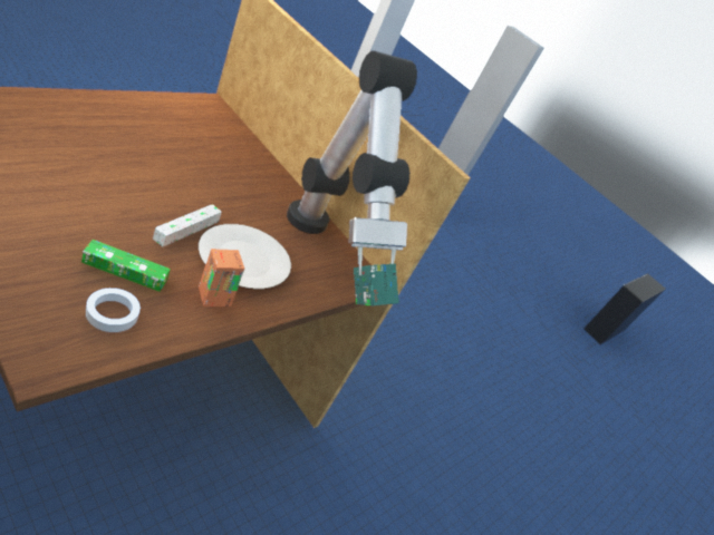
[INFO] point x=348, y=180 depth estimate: 1.69m
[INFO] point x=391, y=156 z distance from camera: 1.42m
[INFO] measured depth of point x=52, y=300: 1.23m
